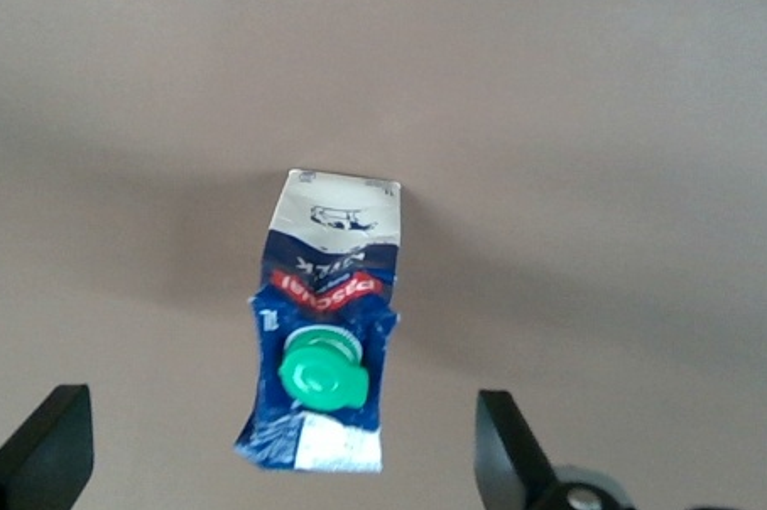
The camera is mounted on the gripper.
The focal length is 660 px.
**In the direction the gripper is pointing, how far off is the carton near [325, 269] in cm?**
~14.0 cm

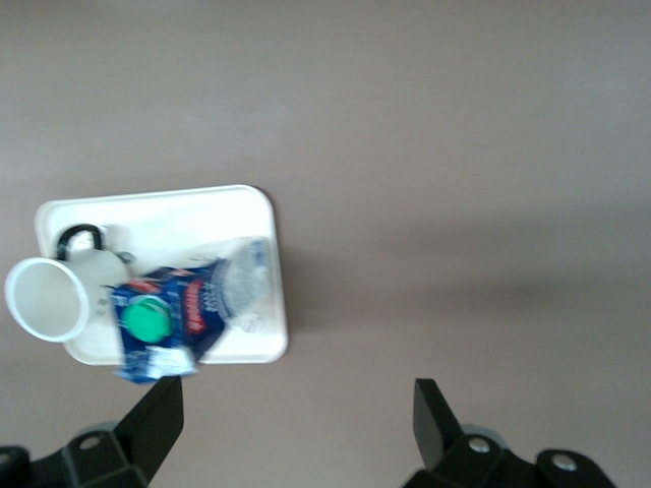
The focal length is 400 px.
**In the direction the gripper is pointing, how far off is the milk near [148, 319] in cm?**
~12.1 cm

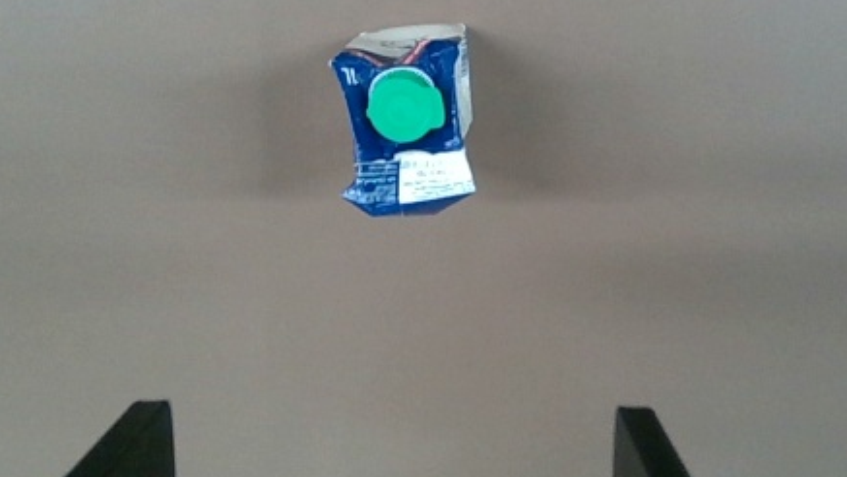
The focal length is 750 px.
**In the direction the gripper is pointing, how far off is the milk near [406, 117] in cm?**
~17.7 cm

